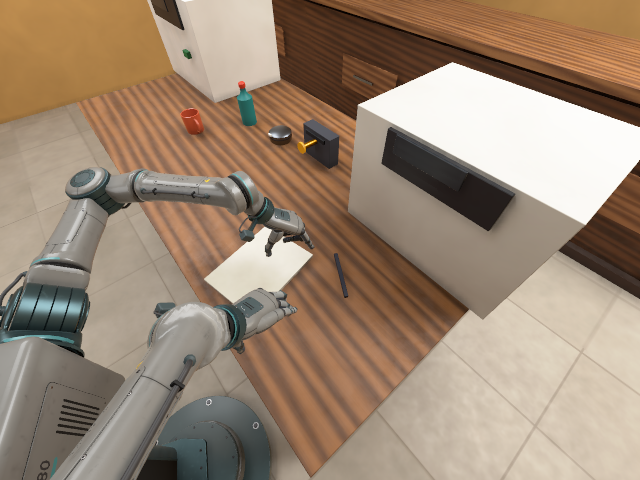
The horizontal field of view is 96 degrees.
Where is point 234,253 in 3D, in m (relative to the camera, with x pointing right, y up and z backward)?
(-0.264, -0.042, -0.885)

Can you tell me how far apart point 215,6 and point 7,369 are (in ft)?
4.863

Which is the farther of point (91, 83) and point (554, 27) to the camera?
point (91, 83)

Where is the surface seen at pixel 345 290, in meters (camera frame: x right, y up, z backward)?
(0.072, -0.142, -0.804)

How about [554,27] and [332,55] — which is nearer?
[554,27]

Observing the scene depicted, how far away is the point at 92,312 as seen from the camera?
1639 millimetres

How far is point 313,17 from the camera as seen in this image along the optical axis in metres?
2.540

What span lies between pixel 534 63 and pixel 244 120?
1.492 metres

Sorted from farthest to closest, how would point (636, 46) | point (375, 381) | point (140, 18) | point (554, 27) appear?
point (140, 18)
point (554, 27)
point (636, 46)
point (375, 381)

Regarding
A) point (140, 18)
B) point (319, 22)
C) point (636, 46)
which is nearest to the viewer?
point (636, 46)

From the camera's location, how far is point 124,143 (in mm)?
1283

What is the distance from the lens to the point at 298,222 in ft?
2.278

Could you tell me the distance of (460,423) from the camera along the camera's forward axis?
1.289 metres

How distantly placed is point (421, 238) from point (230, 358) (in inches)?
46.59

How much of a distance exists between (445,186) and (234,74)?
134.1 cm

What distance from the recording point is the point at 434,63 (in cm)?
192.9

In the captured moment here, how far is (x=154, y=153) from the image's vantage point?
48.57 inches

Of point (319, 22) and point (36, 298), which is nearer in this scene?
point (36, 298)

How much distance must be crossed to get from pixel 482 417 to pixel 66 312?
1.581 meters

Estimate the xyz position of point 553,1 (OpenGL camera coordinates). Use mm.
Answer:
(1993, 2035, -2446)

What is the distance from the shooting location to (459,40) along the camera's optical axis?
65.83 inches

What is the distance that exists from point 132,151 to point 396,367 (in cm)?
133.5

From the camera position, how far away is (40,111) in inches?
120.41
